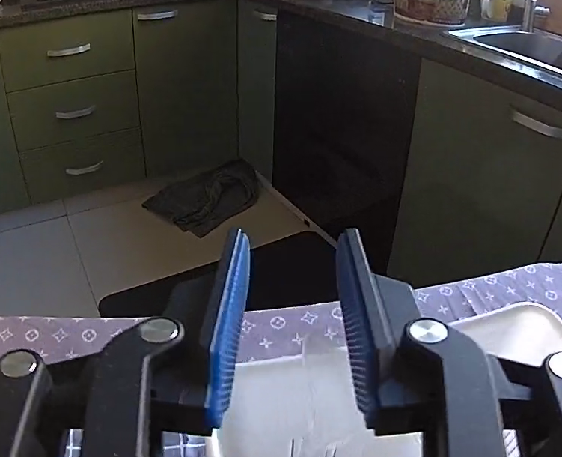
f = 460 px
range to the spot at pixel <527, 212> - 0.82 m
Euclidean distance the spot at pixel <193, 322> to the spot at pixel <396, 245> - 1.19 m
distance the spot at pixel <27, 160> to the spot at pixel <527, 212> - 1.53 m
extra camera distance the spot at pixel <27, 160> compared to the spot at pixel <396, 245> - 0.21 m
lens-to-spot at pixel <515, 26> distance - 1.06 m
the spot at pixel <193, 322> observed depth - 0.09 m
